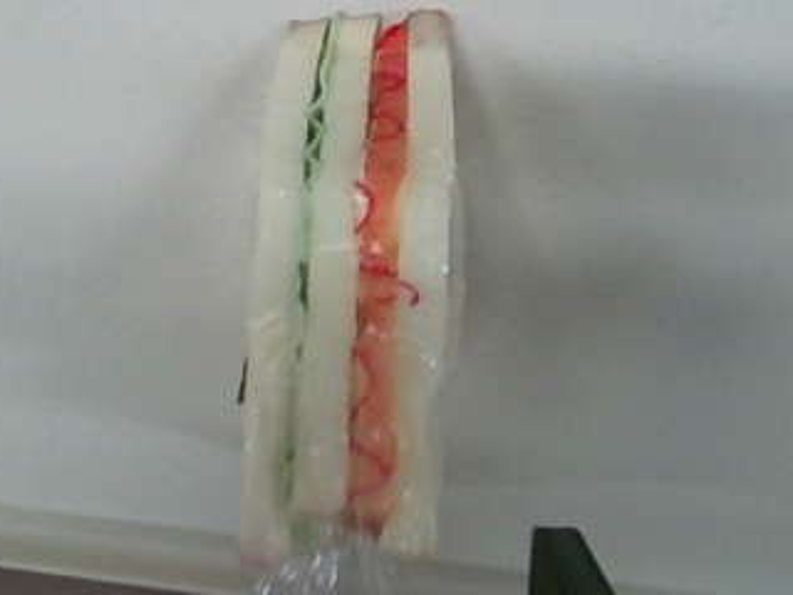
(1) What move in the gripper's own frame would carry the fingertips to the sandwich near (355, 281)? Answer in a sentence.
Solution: It needs 2.0 cm right, 2.8 cm up and 7.7 cm forward.
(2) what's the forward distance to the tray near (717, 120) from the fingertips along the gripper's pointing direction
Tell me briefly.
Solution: Looks like 12.3 cm.
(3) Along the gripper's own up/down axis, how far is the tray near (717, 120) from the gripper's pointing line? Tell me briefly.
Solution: 6.5 cm up.
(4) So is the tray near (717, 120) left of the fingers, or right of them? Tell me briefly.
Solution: Easy: right.
